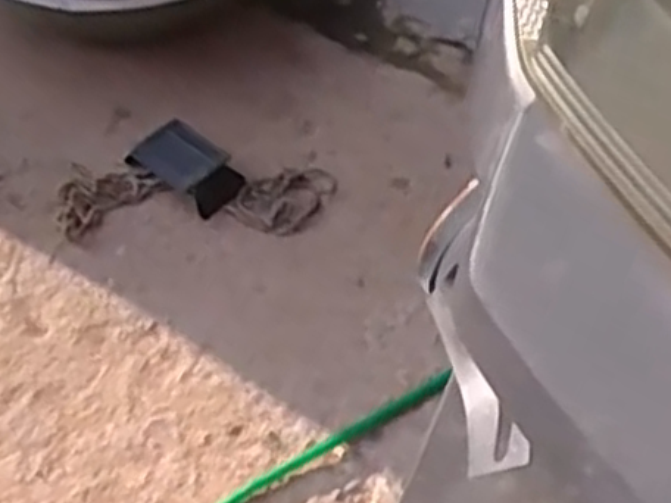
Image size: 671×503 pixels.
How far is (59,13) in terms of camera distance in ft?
3.042

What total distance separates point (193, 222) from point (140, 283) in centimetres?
7.6

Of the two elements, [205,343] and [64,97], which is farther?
[64,97]

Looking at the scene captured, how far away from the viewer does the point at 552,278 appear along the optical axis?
228mm

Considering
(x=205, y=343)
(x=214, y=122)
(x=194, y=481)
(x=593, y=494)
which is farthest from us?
(x=214, y=122)

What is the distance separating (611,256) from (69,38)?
82.1 centimetres

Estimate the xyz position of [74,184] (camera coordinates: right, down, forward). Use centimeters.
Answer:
(-24.3, -6.2, 92.3)

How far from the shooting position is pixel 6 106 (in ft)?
3.157

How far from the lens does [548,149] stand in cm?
23.7

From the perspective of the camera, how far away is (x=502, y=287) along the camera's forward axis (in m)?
0.234

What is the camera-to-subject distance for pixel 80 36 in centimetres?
95.2

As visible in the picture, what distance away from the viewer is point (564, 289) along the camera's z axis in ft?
0.742

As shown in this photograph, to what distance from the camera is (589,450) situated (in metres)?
0.217

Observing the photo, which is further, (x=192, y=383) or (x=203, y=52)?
(x=203, y=52)

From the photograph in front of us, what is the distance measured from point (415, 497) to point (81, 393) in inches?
18.83

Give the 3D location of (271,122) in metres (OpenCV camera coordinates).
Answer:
(-0.064, -0.127, 0.996)

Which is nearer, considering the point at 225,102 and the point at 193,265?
the point at 193,265

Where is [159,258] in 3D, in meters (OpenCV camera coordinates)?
(-0.158, 0.006, 0.894)

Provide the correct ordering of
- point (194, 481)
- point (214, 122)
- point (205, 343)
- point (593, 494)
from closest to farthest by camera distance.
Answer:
1. point (593, 494)
2. point (194, 481)
3. point (205, 343)
4. point (214, 122)

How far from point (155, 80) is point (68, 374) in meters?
0.347

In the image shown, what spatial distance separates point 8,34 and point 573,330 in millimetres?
907

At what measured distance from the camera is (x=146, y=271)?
889mm

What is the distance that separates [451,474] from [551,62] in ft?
0.591
